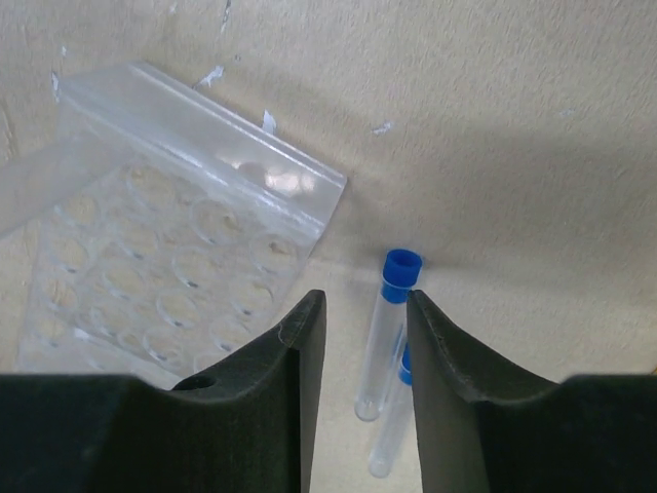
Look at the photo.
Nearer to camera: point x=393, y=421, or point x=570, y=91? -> point x=570, y=91
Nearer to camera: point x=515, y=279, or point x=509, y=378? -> point x=509, y=378
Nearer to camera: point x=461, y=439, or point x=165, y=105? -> point x=461, y=439
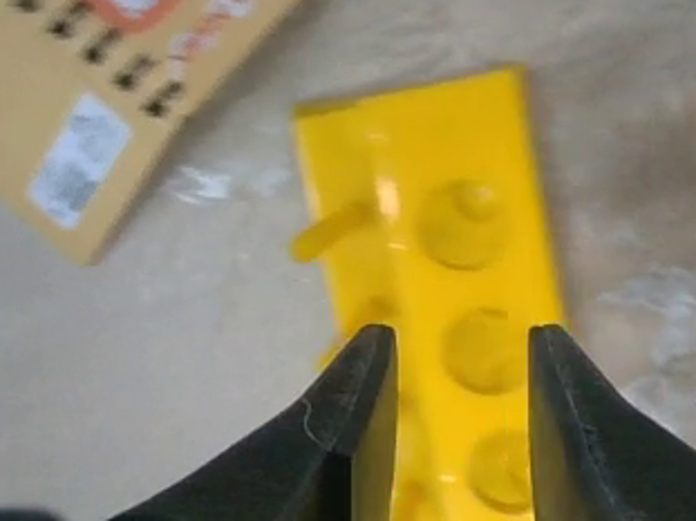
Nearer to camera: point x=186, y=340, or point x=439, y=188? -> point x=439, y=188
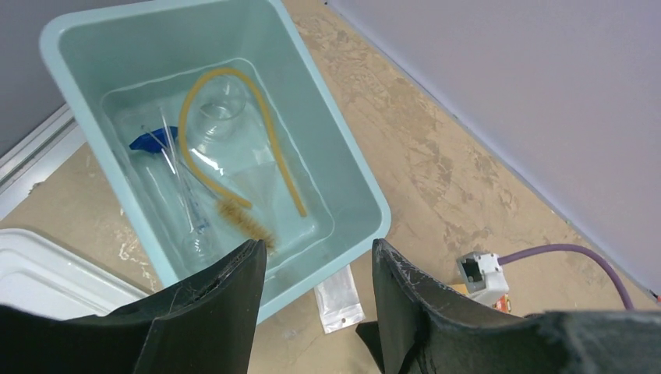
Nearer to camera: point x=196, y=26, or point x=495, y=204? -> point x=196, y=26
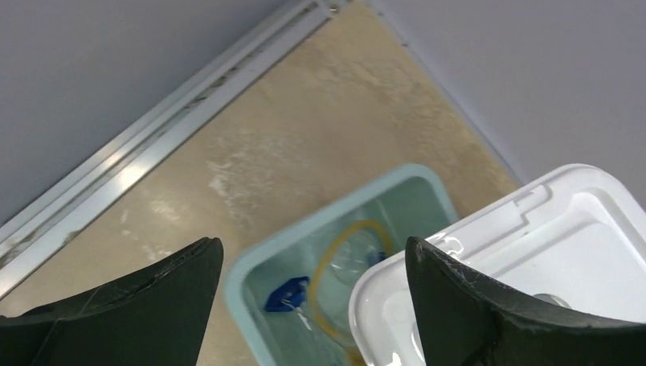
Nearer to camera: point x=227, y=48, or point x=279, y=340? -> point x=279, y=340
